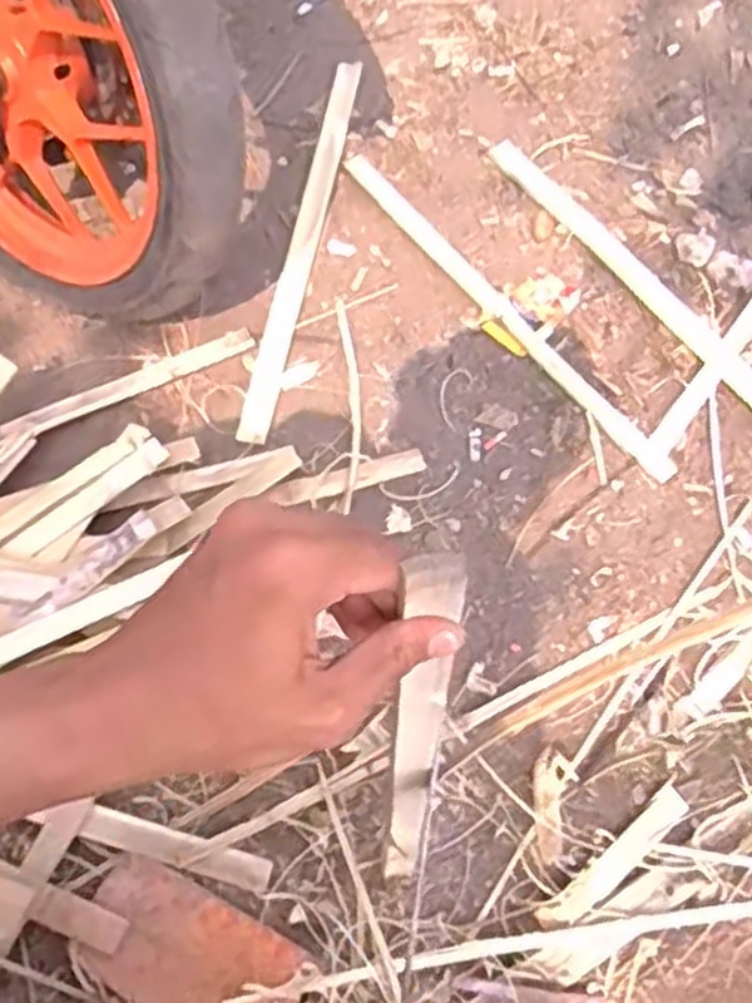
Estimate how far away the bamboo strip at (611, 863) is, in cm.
74.5
